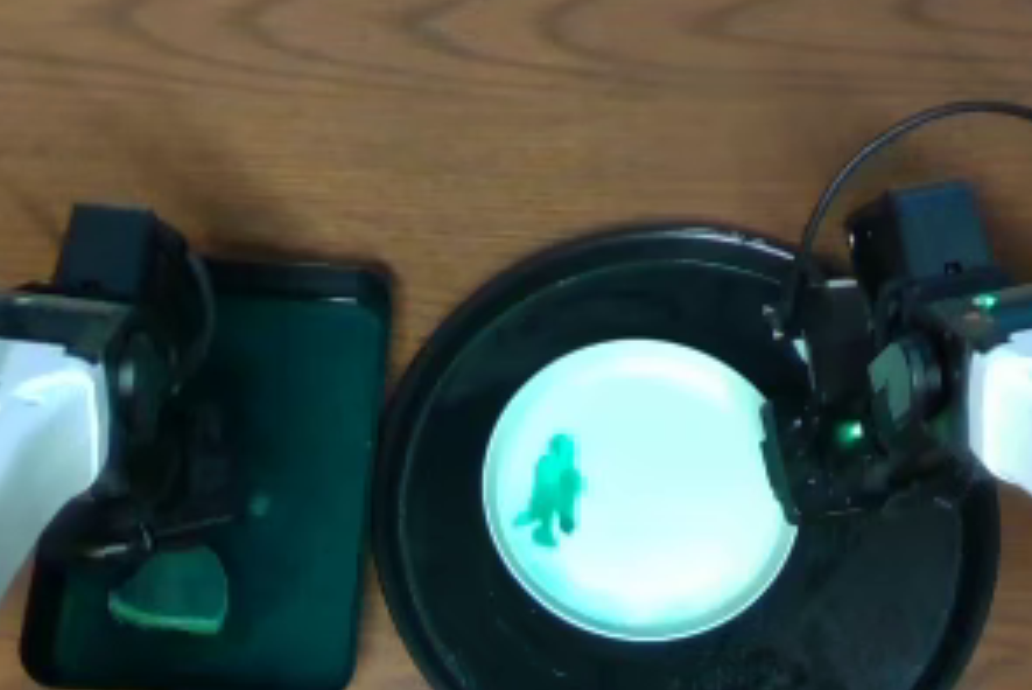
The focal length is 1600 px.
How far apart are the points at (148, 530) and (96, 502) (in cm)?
5.5
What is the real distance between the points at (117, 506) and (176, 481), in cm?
3.7
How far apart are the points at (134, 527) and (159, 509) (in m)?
0.02
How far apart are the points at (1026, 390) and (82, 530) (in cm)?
45.4
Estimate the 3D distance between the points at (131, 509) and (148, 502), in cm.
0.9
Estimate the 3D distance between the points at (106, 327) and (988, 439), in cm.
35.9
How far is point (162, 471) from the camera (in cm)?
76.2
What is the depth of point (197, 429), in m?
0.82
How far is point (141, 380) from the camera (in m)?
0.66
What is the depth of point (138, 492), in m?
0.76
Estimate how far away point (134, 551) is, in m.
0.82
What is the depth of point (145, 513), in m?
0.78
